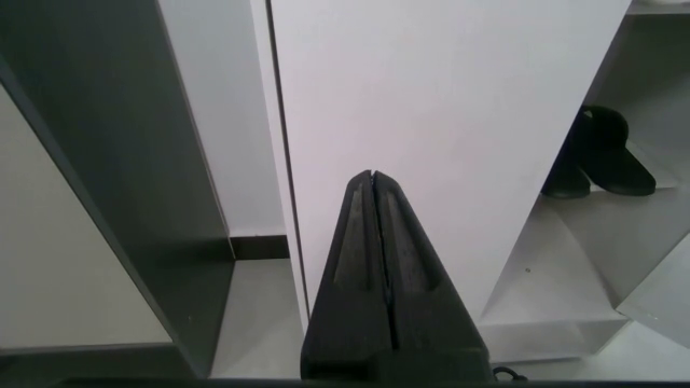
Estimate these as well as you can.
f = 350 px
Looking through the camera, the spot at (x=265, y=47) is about 22.4 cm away.
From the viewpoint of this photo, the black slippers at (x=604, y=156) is 42.5 cm away.
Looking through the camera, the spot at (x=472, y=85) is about 24.9 cm away.
